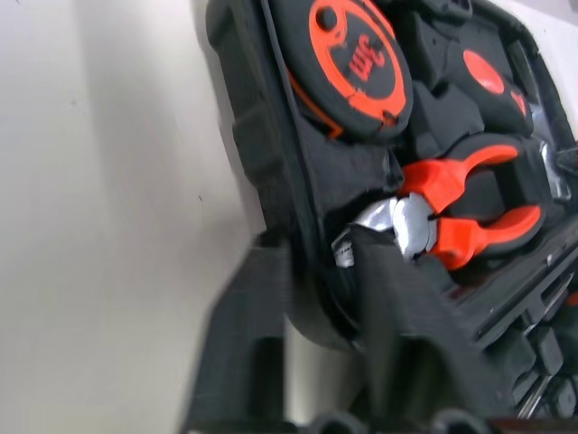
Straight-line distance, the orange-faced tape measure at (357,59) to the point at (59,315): 11.2 centimeters.
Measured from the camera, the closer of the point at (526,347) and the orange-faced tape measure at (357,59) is the orange-faced tape measure at (357,59).
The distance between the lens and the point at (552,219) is 18.9 centimeters.
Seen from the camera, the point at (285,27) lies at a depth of 10.1 centimeters.
